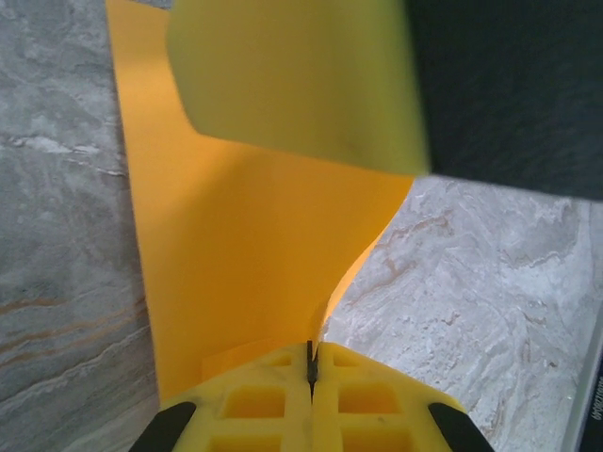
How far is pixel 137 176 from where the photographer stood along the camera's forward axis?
0.10 meters

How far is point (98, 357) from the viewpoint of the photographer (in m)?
0.09

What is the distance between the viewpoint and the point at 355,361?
3.07 inches

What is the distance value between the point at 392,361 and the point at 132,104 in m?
0.13

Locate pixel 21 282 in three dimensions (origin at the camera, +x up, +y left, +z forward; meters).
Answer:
(-0.013, 0.064, 0.081)

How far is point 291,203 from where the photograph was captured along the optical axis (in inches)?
5.23

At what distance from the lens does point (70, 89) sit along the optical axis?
0.303 feet

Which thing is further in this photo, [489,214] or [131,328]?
[489,214]

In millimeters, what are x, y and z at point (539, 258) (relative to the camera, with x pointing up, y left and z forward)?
(-23, -170, 267)

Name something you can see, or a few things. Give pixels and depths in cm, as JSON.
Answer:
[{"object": "paper", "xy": [248, 254], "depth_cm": 11.7}]

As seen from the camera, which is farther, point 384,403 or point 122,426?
point 122,426

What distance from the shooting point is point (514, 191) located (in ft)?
0.83

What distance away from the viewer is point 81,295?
0.09 metres

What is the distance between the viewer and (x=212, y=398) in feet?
0.21

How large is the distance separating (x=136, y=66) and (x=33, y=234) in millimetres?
52

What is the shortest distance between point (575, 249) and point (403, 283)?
0.25 meters

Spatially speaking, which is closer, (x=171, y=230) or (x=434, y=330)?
(x=171, y=230)
